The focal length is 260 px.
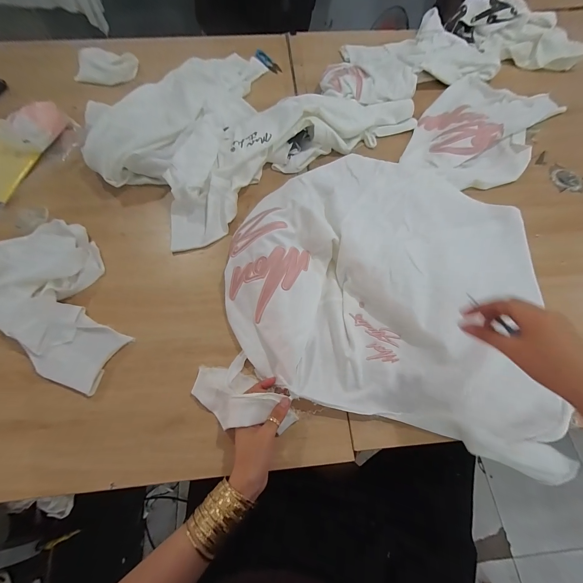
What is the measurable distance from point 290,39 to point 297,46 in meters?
0.056

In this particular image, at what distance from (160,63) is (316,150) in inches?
21.20

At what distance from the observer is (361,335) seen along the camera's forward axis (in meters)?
0.459

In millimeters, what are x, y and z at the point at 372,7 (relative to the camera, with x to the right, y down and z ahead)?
(586, -2049, 1910)

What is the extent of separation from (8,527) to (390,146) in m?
1.298

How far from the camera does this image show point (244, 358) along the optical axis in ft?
1.441

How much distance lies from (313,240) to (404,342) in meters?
0.236

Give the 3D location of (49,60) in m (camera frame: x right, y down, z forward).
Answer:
(-0.647, -0.619, 0.709)

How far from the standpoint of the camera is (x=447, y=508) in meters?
0.421

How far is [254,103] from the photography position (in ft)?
2.263

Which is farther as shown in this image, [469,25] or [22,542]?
[469,25]

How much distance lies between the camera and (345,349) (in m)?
0.436

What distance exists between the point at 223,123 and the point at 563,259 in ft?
2.581

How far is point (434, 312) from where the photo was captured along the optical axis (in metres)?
0.439

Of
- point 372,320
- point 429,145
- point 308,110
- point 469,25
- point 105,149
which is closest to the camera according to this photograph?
point 372,320

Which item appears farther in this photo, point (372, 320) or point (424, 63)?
point (424, 63)

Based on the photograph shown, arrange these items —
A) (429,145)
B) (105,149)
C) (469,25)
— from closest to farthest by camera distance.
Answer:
(105,149) < (429,145) < (469,25)

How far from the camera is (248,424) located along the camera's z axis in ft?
1.154

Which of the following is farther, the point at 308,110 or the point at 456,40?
the point at 456,40

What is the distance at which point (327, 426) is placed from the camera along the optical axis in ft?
1.324

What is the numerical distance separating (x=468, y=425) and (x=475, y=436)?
0.015m

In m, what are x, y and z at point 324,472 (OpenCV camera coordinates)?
(0.051, 0.283, 0.415)

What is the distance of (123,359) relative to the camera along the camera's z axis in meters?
0.447
